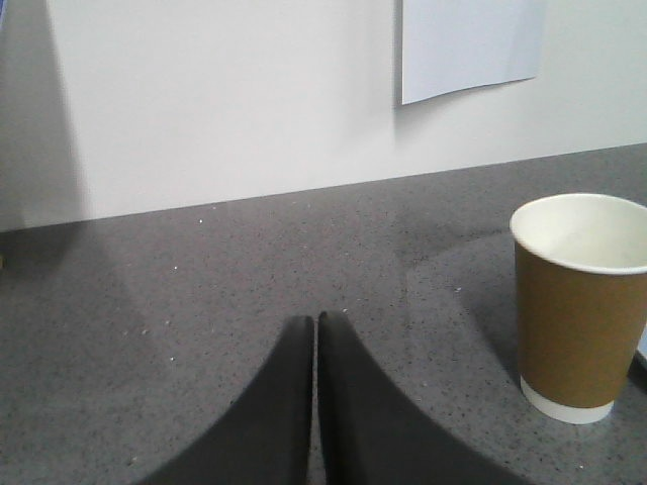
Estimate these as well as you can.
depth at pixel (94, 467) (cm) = 33
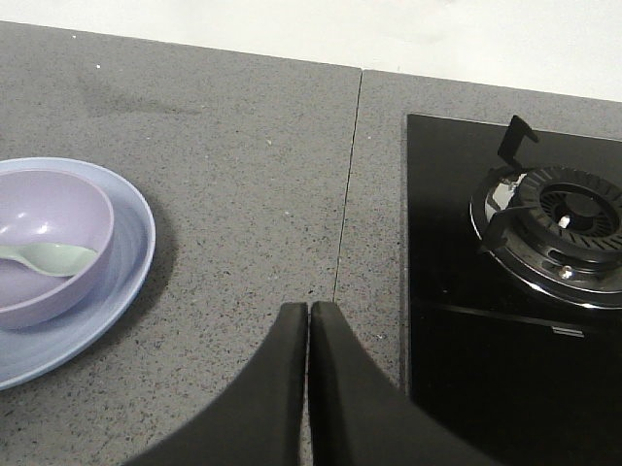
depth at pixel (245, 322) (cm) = 35
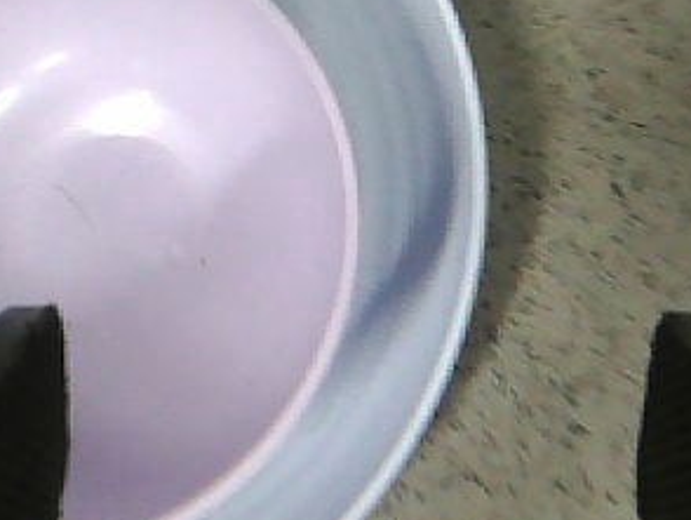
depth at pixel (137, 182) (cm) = 27
